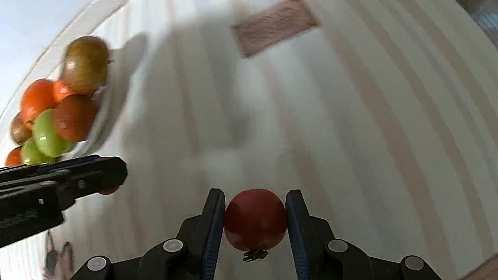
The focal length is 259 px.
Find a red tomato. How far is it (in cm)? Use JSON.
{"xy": [255, 219], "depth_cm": 10.4}
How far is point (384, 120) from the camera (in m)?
0.16
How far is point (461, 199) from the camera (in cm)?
12.4
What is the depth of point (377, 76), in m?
0.17
